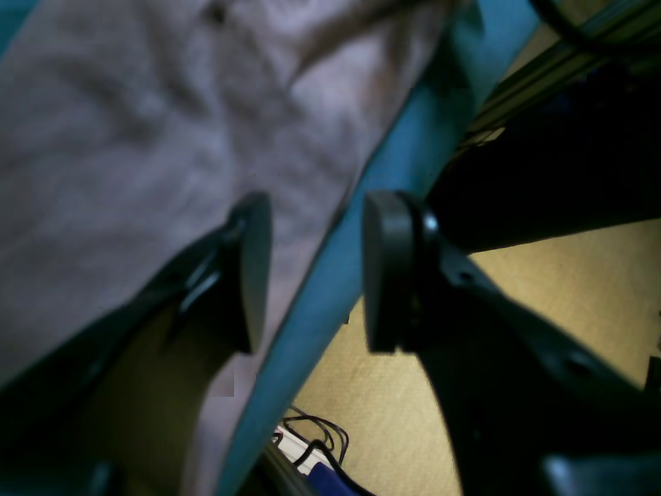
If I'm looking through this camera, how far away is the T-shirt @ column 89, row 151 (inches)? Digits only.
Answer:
6.7
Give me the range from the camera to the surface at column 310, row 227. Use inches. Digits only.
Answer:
8.1
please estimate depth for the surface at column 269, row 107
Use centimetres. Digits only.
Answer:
20.4
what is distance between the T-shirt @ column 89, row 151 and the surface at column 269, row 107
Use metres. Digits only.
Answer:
0.090
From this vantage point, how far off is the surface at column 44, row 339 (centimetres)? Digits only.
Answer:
15.7
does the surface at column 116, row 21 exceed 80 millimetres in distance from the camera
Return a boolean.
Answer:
true
